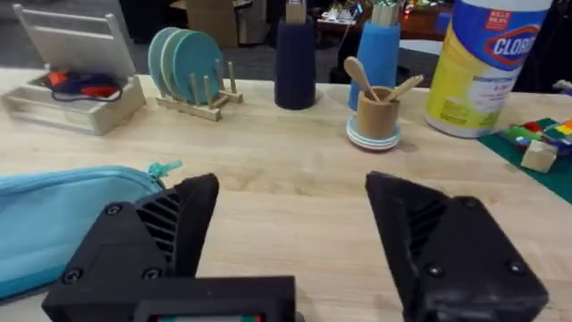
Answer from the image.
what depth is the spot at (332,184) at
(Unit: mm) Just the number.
422
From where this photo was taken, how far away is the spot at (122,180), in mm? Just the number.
307
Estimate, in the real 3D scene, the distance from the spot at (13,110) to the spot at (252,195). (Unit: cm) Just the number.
44.2
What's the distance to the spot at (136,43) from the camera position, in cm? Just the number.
309.5
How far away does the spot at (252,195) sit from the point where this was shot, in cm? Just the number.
40.6
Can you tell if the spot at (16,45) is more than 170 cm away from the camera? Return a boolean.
true
